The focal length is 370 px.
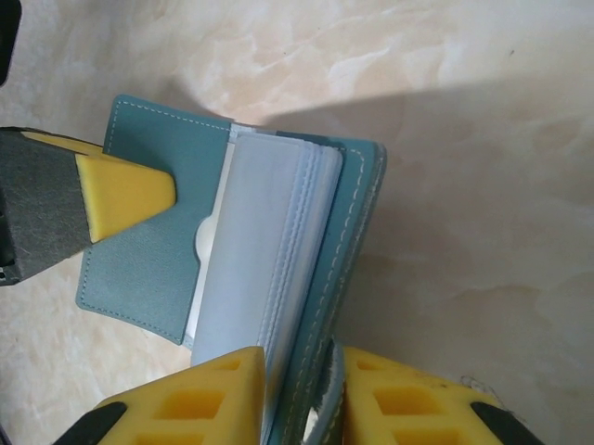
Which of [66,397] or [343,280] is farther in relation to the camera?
[66,397]

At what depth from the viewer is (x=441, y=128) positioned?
0.101m

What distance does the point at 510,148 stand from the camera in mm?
90

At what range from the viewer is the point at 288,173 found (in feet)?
0.336

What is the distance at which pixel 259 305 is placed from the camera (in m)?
0.108

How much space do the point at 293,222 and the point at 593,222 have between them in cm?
7.0

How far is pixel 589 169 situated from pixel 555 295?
0.029 metres

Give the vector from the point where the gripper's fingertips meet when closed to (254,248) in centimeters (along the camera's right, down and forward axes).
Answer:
(-1.3, -2.9, 1.8)

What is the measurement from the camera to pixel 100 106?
23.6cm

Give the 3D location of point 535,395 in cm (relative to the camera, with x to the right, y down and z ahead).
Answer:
(5.7, 4.0, 8.5)

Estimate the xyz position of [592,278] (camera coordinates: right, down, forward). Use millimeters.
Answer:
(65, 11, 80)

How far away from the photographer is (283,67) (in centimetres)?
13.8

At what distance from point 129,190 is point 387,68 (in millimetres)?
109

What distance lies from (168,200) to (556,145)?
14.0 centimetres

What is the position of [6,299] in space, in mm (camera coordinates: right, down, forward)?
(-291, 74, 361)

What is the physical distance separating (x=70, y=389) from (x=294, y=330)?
24.0cm

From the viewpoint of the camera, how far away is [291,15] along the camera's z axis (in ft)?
0.444

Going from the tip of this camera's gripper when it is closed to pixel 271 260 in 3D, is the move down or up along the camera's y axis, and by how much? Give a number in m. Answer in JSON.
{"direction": "up", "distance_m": 0.025}

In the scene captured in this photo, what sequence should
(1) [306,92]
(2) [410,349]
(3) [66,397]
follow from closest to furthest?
(2) [410,349], (1) [306,92], (3) [66,397]

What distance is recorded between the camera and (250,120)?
148 mm

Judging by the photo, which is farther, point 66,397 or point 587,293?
point 66,397

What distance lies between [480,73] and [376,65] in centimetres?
3.2

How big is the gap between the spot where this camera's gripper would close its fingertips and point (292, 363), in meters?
0.010

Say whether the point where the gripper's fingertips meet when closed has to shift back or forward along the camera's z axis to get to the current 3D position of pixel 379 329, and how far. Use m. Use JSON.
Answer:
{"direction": "forward", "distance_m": 0.018}

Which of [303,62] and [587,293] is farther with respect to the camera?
[303,62]

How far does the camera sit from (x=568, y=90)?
83 millimetres

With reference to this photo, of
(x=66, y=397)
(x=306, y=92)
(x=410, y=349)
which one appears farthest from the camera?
(x=66, y=397)
